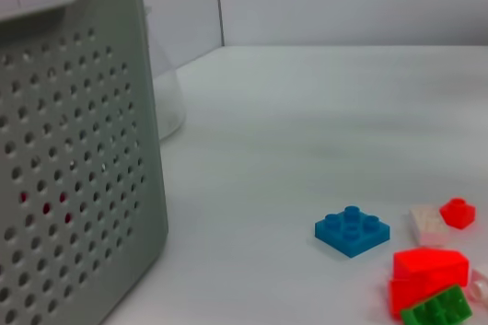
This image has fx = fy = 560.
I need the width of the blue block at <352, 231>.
0.033 m.
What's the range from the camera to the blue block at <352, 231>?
0.322 m.
